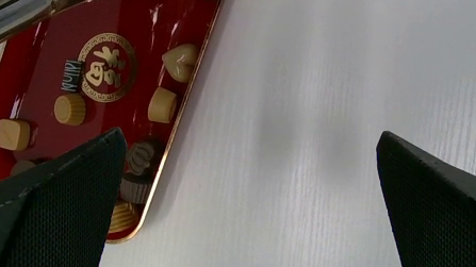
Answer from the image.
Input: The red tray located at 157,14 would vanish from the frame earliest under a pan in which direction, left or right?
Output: right
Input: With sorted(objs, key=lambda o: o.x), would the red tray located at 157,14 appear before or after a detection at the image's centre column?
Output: before
